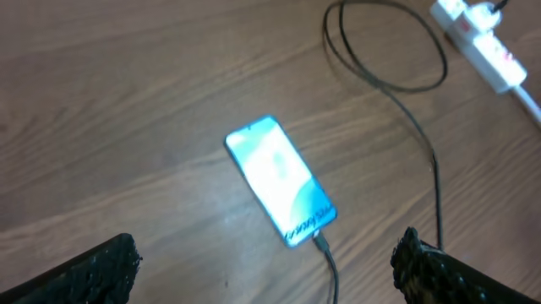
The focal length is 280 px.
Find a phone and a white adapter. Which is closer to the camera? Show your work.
Phone: at (282, 181), depth: about 33.7 cm
White adapter: at (468, 22), depth: about 45.5 cm
Comparison: 33.7 < 45.5
Closer: phone
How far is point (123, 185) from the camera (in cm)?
30.9
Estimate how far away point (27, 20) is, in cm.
35.6
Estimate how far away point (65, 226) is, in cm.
28.4
